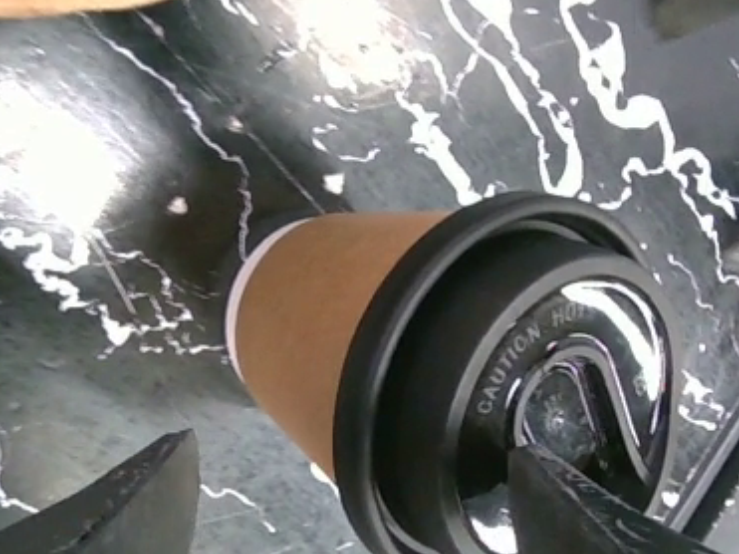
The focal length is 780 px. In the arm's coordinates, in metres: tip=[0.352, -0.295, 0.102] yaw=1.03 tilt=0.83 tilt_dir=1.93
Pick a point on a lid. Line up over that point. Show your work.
Lid: pixel (504, 401)
Spot straight below the gripper: (357, 458)
Gap right in the picture: about 0.021 m
Gap up in the picture: about 0.012 m
Picture right, in the arm's axes = (cos(yaw), sin(yaw)) = (cos(1.03), sin(1.03)) = (0.515, 0.857)
Picture up, in the arm's axes = (-sin(yaw), cos(yaw)) = (-0.857, 0.515)
Move = gap right * picture right + gap up * picture up = 0.021 * (0.515, 0.857) + 0.012 * (-0.857, 0.515) = (0.001, 0.024) m
Target = tip + move = (0.352, -0.295) + (0.001, 0.024) = (0.353, -0.271) m
Distance to move = sqrt(0.001^2 + 0.024^2) = 0.024 m
Lined up before the move (within 0.02 m)? 0.024 >= 0.02, so no
